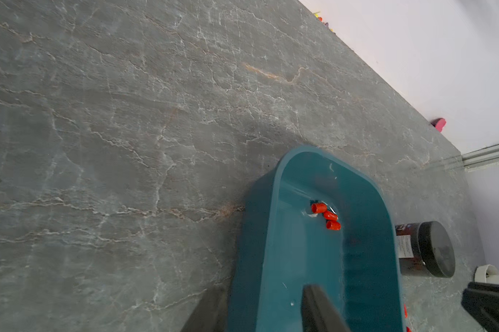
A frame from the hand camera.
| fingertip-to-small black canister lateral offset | Right: 8.5 in |
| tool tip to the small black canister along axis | 7.1 in |
